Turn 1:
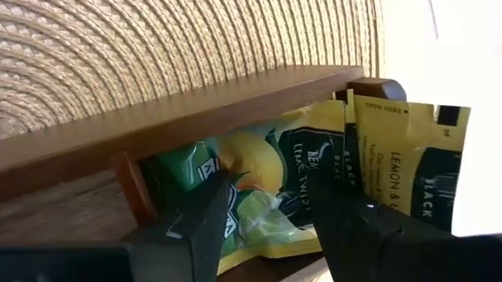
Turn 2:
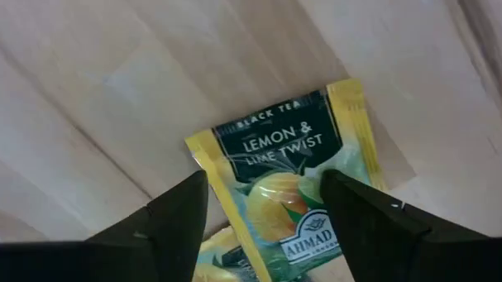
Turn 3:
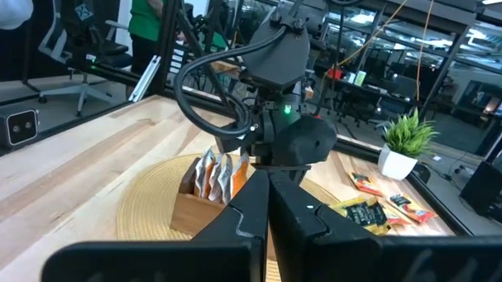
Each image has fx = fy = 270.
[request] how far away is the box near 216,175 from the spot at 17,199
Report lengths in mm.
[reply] 222
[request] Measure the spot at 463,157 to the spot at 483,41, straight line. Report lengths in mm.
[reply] 1745
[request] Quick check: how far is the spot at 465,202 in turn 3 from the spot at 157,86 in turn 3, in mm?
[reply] 3888
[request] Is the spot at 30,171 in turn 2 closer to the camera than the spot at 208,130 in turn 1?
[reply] no
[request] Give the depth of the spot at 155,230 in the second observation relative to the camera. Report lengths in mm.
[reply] 62
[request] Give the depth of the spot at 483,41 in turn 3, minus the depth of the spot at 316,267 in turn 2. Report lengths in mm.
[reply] 3686
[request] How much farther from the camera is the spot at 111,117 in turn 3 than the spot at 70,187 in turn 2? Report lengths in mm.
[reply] 435
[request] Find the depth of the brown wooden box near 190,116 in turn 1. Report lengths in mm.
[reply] 81
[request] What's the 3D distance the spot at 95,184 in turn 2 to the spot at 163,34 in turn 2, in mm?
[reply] 72
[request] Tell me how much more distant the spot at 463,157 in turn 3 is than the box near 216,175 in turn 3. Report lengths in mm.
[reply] 3998
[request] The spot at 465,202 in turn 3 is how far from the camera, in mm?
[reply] 3248
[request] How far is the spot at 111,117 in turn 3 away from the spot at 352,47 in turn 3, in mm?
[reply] 4108
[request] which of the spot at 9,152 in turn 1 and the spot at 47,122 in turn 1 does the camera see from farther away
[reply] spot at 47,122 in turn 1
